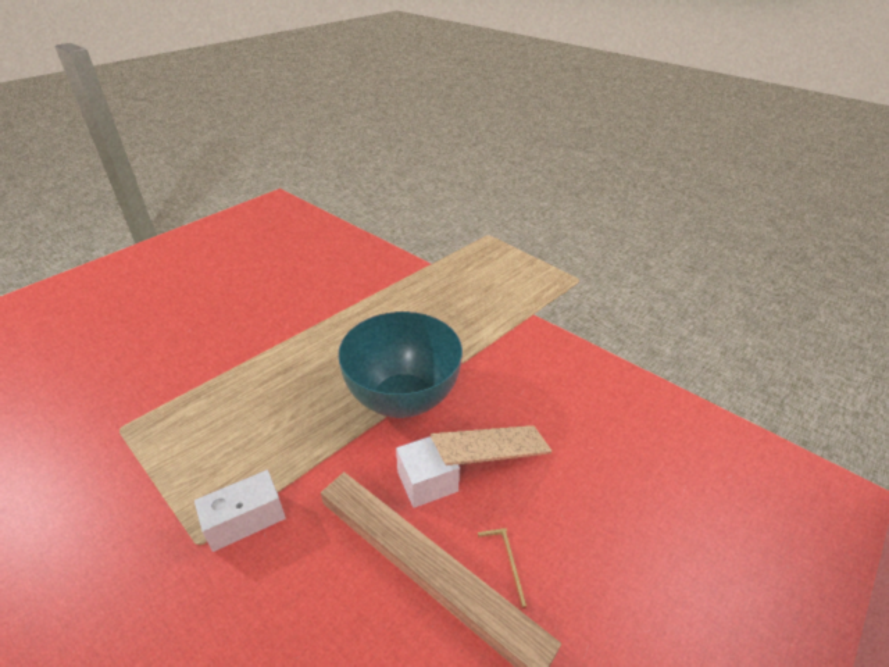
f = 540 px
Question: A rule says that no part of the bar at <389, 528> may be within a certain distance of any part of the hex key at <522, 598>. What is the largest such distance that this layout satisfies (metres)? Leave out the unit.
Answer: 0.011

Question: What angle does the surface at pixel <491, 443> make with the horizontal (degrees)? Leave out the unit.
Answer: 20

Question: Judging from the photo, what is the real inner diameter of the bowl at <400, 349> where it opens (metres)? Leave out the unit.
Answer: 0.146

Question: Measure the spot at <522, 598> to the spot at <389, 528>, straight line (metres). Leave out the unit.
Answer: 0.141

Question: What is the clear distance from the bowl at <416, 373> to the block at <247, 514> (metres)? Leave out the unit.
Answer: 0.122

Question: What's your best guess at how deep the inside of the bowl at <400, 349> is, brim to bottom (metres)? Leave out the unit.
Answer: 0.077

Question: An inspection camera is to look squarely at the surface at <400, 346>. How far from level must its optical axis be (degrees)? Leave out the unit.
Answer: 31

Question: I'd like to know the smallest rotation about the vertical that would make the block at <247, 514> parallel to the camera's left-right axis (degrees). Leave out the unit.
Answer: 30

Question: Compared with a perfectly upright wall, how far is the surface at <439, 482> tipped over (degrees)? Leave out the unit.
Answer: 1

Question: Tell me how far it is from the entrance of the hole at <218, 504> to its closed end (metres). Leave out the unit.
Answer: 0.003

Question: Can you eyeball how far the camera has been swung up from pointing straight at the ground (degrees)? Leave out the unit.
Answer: 50

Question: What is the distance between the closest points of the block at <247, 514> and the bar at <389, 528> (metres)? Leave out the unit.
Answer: 0.040

